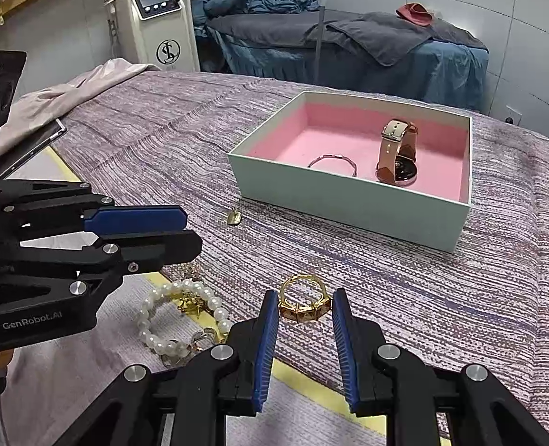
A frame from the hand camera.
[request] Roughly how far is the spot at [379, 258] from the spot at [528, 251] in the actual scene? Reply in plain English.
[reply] The direct distance between the spot at [379, 258] and the spot at [528, 251] works out to 128 millimetres.
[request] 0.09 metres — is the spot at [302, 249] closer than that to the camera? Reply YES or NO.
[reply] NO
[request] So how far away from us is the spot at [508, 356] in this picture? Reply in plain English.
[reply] The distance from the camera to the spot at [508, 356] is 119 millimetres.
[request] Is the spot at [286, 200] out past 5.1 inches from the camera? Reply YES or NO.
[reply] YES
